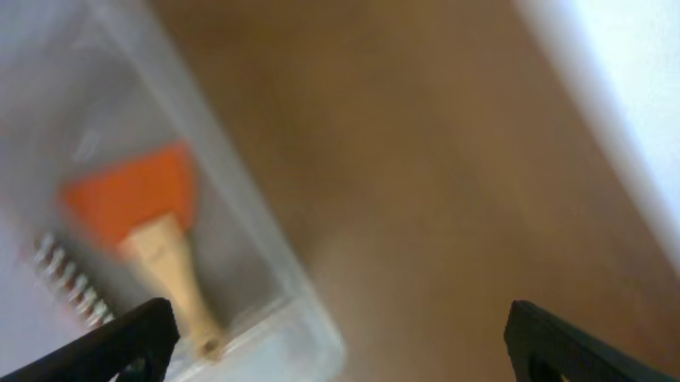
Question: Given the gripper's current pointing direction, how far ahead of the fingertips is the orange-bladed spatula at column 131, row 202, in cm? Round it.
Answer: 17 cm in the pointing direction.

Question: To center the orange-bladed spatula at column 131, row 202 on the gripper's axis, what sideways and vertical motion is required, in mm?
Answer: It's 164 mm to the left and 50 mm down.

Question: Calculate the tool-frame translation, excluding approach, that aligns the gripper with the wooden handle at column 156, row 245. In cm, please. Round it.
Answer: In the gripper frame, pointing the fingers straight at the wooden handle at column 156, row 245 calls for a shift of 15 cm to the left and 9 cm down.

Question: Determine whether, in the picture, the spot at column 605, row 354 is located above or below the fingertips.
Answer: In the picture, the spot at column 605, row 354 is below the fingertips.

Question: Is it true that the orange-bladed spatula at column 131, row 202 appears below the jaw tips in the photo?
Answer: No.

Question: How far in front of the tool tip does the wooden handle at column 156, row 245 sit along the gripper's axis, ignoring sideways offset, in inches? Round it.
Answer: About 6 in along the axis.

